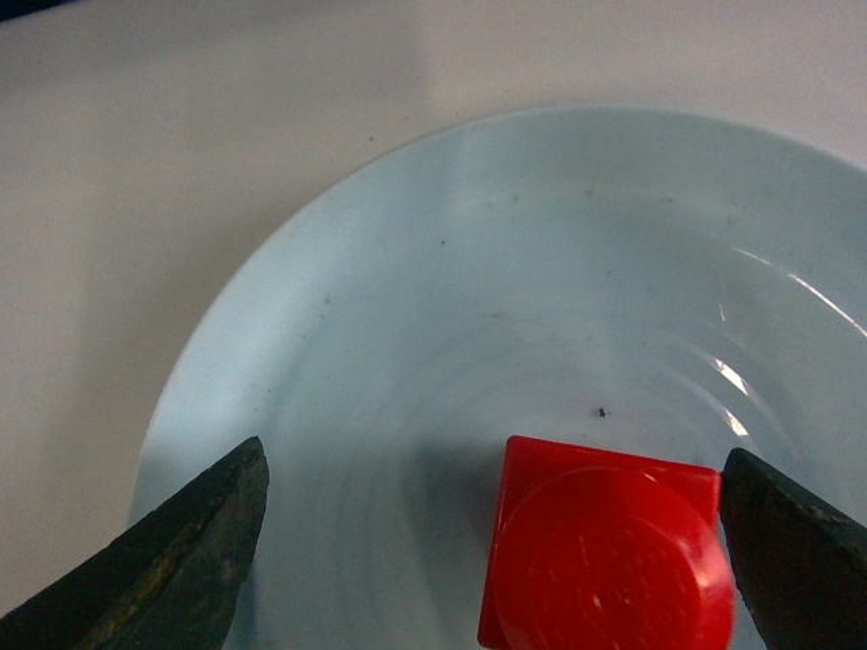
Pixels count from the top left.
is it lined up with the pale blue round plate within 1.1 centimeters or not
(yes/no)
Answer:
No.
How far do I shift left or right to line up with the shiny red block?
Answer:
The sideways correction needed to align the end effector with the shiny red block is 1.3 centimeters to the right.
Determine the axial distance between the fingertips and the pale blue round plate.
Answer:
The pale blue round plate lies ahead of the gripper tips, along the gripper axis, by 4.3 centimeters.
